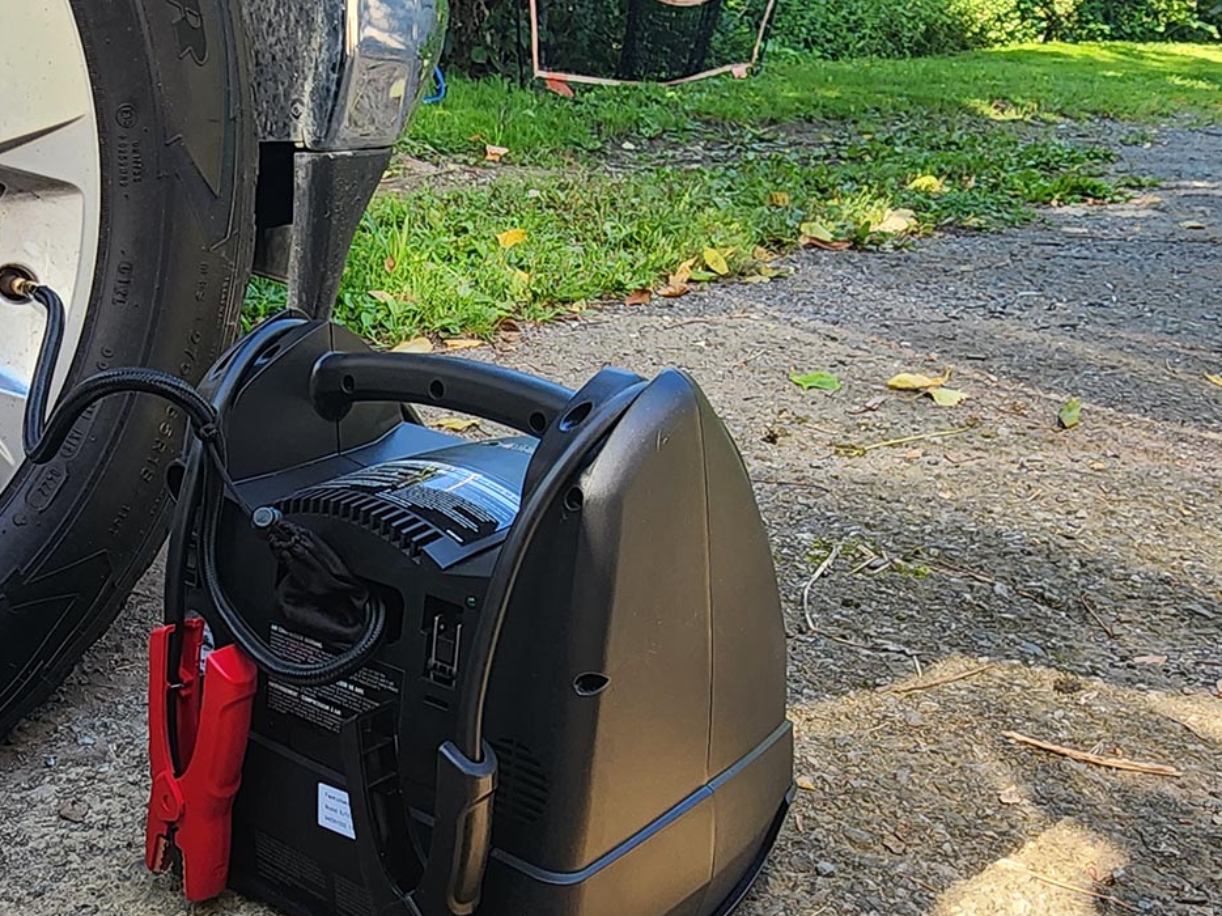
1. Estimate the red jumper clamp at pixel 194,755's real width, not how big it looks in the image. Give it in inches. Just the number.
1.8
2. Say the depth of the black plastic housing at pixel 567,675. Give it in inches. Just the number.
32.6
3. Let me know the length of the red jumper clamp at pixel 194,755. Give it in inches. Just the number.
5.5
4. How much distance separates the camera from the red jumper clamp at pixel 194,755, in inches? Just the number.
36.6
